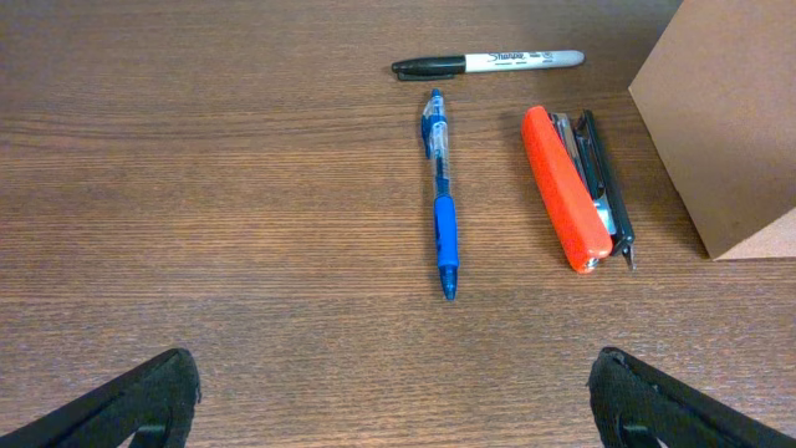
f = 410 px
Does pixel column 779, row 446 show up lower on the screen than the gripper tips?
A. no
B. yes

B. yes

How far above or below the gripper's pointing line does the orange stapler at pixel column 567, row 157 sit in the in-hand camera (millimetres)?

Up by 7 mm.

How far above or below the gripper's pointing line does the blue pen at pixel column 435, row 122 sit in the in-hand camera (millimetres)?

Up by 19 mm.

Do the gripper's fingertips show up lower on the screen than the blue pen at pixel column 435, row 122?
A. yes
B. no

A. yes

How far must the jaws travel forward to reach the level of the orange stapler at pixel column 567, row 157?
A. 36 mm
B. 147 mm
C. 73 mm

B. 147 mm

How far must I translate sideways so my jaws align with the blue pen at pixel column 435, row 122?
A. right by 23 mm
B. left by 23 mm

A. right by 23 mm

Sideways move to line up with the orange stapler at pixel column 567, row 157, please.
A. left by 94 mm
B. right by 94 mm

B. right by 94 mm

